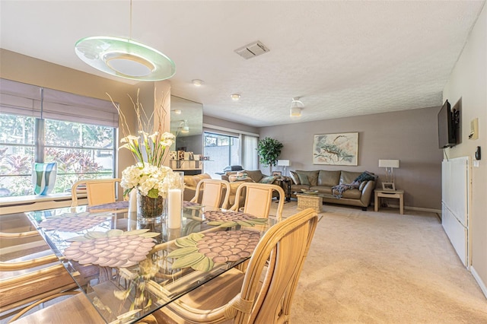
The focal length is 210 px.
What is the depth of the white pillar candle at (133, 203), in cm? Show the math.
Opposite edges: (133, 189), (132, 218)
True size ≈ 22.7 cm
Size in pixels = √((133 − 132)² + (218 − 189)²) = 29 px
Depth = focal length × true size ÷ size in pixels = 210 × 22.7 ÷ 29 = 164.4 cm
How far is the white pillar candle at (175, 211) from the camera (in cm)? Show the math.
Opposite edges: (174, 189), (174, 229)
True size ≈ 26.0 cm
Size in pixels = 229 − 189 = 40 px
Depth = focal length × true size ÷ size in pixels = 210 × 26.0 ÷ 40 = 136.5 cm
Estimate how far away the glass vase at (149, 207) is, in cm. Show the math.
Opposite edges: (139, 191), (139, 221)
True size ≈ 20.9 cm
Size in pixels = 221 − 191 = 30 px
Depth = focal length × true size ÷ size in pixels = 210 × 20.9 ÷ 30 = 146.3 cm
